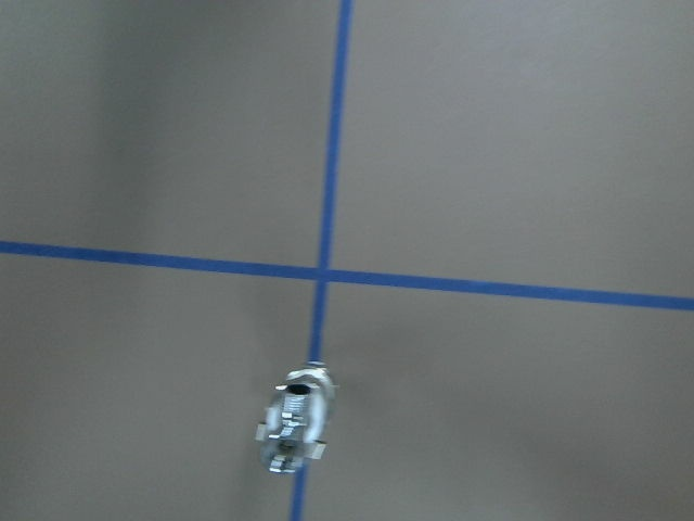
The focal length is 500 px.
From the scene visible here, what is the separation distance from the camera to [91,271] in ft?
1.261

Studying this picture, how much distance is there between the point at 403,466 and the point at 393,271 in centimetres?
14.6

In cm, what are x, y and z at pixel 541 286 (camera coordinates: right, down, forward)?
(14.1, 2.0, 36.3)

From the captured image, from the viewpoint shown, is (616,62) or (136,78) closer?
(616,62)

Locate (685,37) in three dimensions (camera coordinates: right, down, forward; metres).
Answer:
(0.238, -0.156, 0.350)

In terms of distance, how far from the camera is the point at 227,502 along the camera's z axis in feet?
1.263

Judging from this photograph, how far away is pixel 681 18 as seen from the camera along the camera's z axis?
35.0cm

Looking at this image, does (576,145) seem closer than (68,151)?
Yes

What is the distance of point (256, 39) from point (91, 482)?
1.194 ft

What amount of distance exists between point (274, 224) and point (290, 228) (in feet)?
0.039

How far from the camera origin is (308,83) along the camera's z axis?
0.367m

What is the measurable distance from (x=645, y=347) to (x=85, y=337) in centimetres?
41.9

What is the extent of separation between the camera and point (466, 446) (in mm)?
371

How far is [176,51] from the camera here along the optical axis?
37.3 centimetres

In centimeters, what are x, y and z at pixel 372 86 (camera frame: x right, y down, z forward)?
(1.8, -12.6, 36.5)

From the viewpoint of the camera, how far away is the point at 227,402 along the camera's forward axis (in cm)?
38.2

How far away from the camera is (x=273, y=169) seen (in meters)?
0.372

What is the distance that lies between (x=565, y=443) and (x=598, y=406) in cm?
3.6

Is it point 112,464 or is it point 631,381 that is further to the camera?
point 112,464

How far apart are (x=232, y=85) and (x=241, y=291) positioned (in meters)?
0.153

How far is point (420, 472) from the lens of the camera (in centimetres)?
37.5
